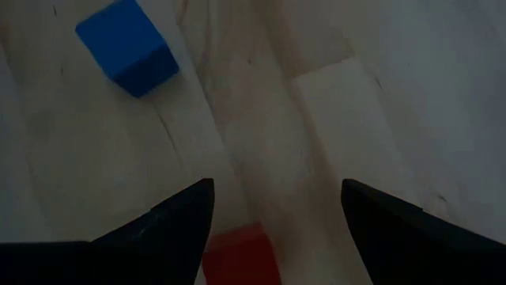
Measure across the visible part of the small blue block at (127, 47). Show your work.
True size ≈ 2.9 cm
Edge pixels: (101, 66), (155, 29)
Apparent size = sqrt((155 - 101)^2 + (66 - 29)^2) = 65 px
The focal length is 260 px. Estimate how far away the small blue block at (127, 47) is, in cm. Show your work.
Distance from the camera = focal length * true size / apparent size = 260 * 2.9 / 65 = 11.6 cm
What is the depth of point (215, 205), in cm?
13.8
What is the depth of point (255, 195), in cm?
14.0
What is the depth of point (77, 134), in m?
0.139
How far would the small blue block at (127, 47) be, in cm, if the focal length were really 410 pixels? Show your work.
Distance from the camera = focal length * true size / apparent size = 410 * 2.9 / 65 = 18.3 cm
